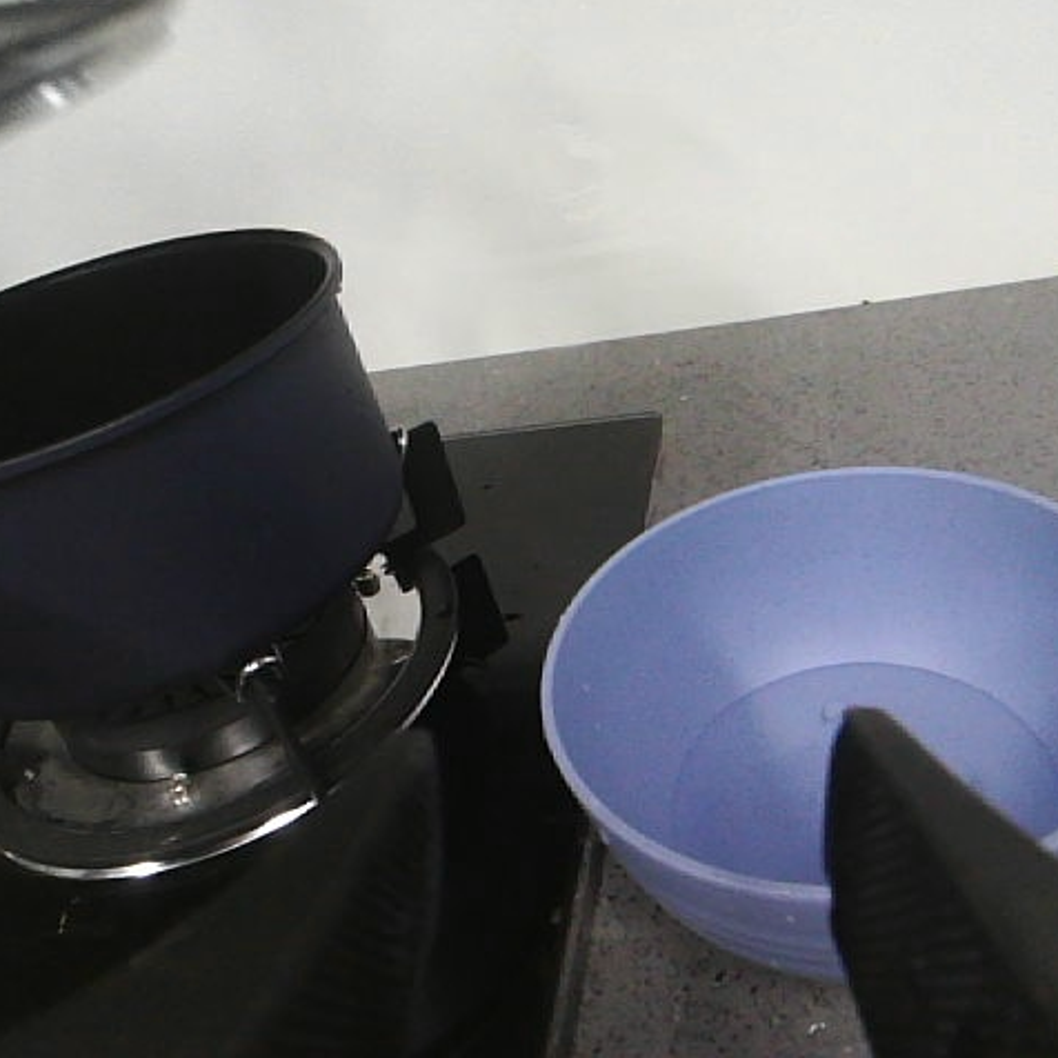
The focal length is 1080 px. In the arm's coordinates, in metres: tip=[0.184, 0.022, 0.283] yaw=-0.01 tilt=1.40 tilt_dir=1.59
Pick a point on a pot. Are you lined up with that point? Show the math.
Pot: pixel (141, 503)
Spot straight below the gripper: below the image
Gap right in the image ≈ -0.133 m
Gap up in the image ≈ 0.159 m
Image right, in the arm's axes = (cos(yaw), sin(yaw)) = (cos(-0.01), sin(-0.01)) = (1.000, -0.010)
Image up, in the arm's axes = (-sin(yaw), cos(yaw)) = (0.010, 1.000)
Move = gap right * image right + gap up * image up = -0.133 * (1.000, -0.010) + 0.159 * (0.010, 1.000) = (-0.131, 0.160) m
New position = tip + move = (0.184, 0.022) + (-0.131, 0.160) = (0.053, 0.182) m
Length of the move = sqrt((-0.131)^2 + 0.160^2) = 0.207 m
Lined up (within 0.02 m)? 0.207 >= 0.02, so no
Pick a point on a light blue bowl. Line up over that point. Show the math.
Light blue bowl: pixel (894, 636)
Spot straight below the gripper: below the image
Gap right in the image ≈ 0.055 m
Gap up in the image ≈ 0.183 m
Image right, in the arm's axes = (cos(yaw), sin(yaw)) = (cos(-0.01), sin(-0.01)) = (1.000, -0.010)
Image up, in the arm's axes = (-sin(yaw), cos(yaw)) = (0.010, 1.000)
Move = gap right * image right + gap up * image up = 0.055 * (1.000, -0.010) + 0.183 * (0.010, 1.000) = (0.057, 0.182) m
New position = tip + move = (0.184, 0.022) + (0.057, 0.182) = (0.241, 0.204) m
Length of the move = sqrt(0.057^2 + 0.182^2) = 0.191 m
Already lined up (within 0.02 m)? 0.191 >= 0.02, so no
